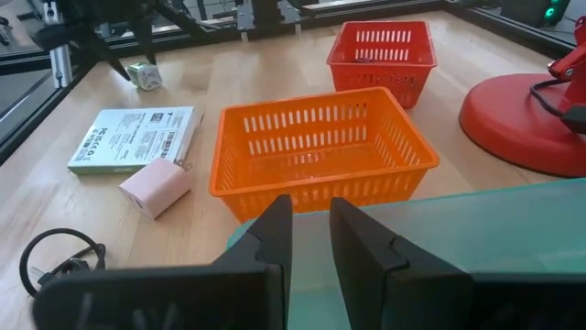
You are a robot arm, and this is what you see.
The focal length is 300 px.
camera depth of the spot at x=356, y=213: 91 millimetres
the spot at x=248, y=243 compared to the spot at x=322, y=270, nearer: the spot at x=248, y=243
distance between the spot at x=374, y=303 and the spot at x=168, y=52: 632 millimetres
